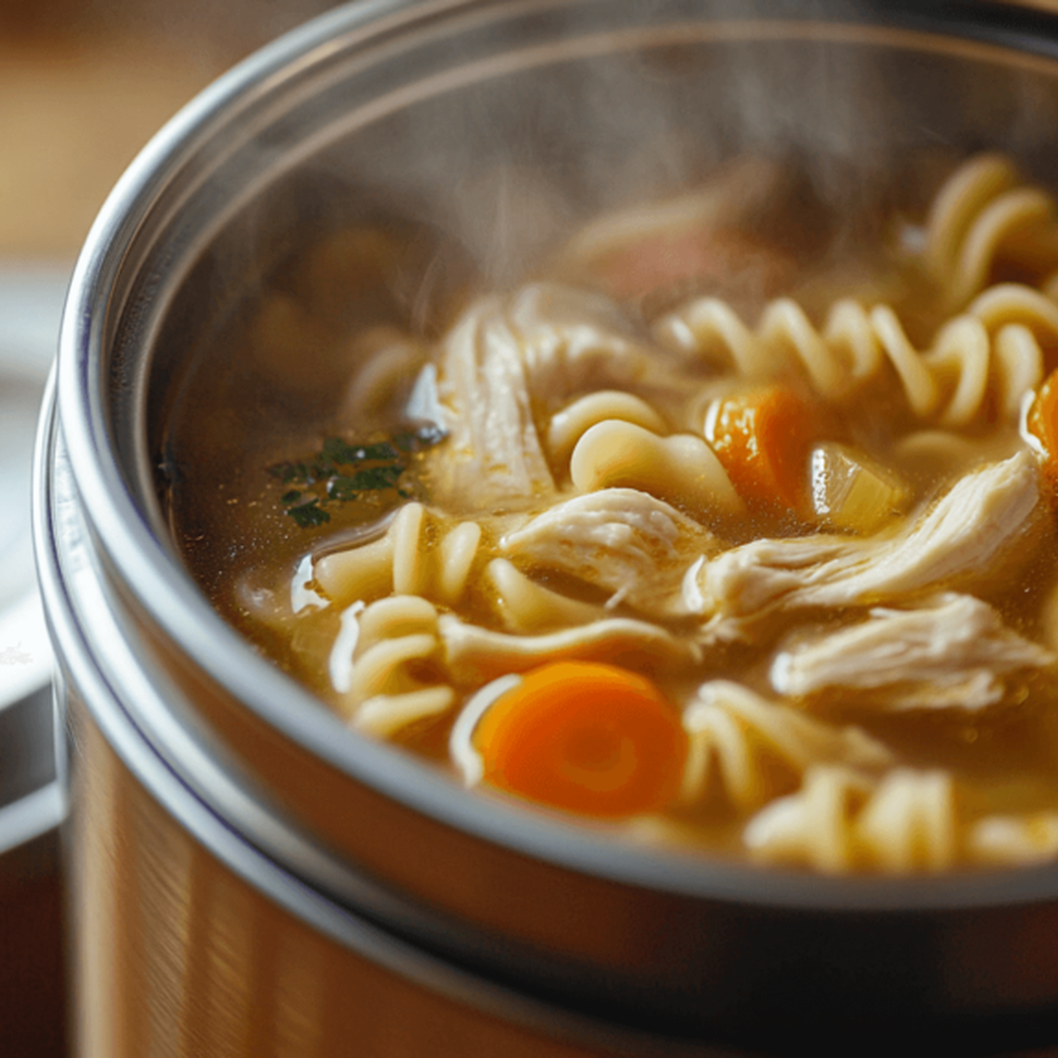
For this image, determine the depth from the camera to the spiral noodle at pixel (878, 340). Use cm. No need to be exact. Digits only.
21
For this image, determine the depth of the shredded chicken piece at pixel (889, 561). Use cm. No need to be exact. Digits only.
19
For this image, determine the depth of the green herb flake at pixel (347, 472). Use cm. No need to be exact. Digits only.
20
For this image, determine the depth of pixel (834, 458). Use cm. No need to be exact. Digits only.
20
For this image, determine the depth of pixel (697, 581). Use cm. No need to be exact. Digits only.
19
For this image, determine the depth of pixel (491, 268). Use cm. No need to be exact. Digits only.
22
